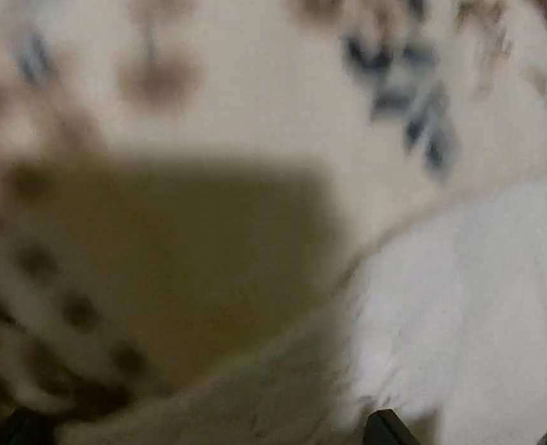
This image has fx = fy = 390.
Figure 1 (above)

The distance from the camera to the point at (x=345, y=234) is 12.7 cm.
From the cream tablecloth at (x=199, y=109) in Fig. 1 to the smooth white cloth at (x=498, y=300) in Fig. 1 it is 13.9 cm.
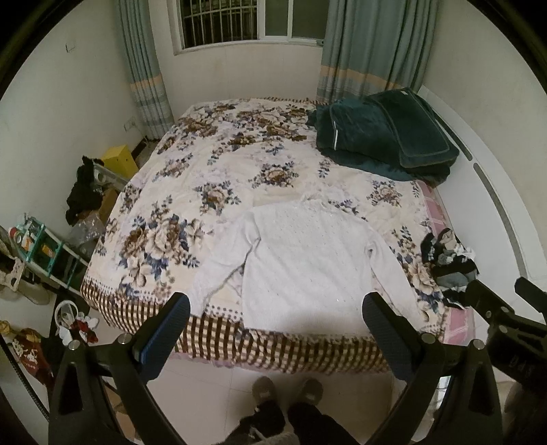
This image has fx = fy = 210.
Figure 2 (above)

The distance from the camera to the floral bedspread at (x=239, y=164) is 106.1 cm.
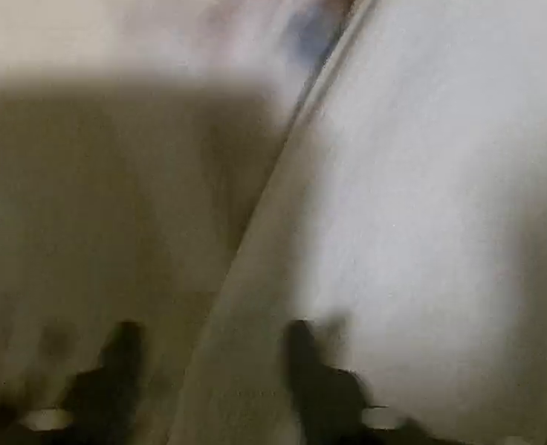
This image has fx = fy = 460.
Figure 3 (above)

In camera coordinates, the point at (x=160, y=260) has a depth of 13.7 cm.
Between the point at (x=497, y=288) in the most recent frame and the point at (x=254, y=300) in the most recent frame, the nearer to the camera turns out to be the point at (x=254, y=300) in the most recent frame.
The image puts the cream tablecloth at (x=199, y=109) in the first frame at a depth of 11.7 cm.
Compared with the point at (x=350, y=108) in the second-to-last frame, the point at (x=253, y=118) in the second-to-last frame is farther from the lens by 25.7 cm.
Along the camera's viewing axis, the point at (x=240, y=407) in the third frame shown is 13.4 cm out.
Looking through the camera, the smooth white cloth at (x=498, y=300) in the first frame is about 14.6 cm away.
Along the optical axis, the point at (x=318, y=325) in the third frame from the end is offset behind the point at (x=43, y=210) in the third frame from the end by 2.4 cm.
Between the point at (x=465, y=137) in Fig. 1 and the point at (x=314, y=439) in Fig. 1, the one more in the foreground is the point at (x=314, y=439) in Fig. 1.
